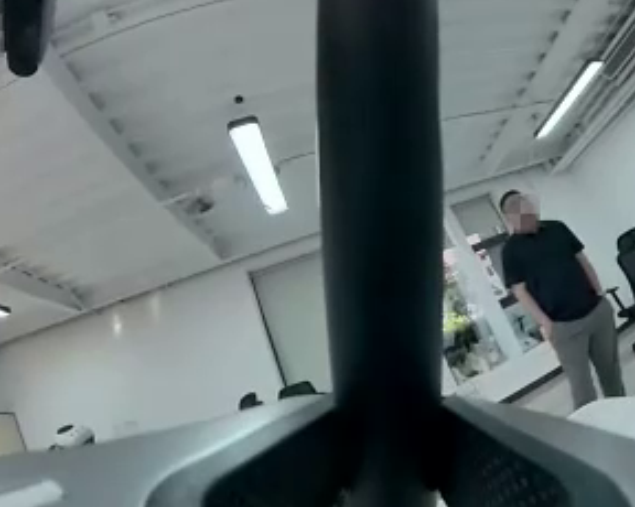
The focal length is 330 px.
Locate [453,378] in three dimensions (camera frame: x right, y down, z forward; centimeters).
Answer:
(147.2, 143.2, 339.1)

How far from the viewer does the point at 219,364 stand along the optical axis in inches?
143.51

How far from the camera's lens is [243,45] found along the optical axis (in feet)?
5.591

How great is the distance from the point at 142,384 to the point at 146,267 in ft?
4.265

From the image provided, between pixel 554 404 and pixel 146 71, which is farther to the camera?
pixel 554 404

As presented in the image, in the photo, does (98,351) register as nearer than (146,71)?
No

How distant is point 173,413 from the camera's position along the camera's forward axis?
11.338ft

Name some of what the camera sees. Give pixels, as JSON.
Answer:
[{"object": "black handle", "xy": [373, 210]}]

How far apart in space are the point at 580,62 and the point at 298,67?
2869 millimetres

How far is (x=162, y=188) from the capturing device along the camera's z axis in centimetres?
257.7

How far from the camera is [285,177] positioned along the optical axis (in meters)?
3.032

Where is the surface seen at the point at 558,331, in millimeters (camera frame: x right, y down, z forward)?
(1248, 438, 1429)

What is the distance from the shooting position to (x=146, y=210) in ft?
9.121

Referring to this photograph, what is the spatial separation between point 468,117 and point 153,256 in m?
3.567

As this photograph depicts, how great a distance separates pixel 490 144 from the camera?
138.57 inches

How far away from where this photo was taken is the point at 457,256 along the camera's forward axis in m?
3.814

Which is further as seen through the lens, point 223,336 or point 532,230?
point 223,336

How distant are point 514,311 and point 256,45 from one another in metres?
3.758
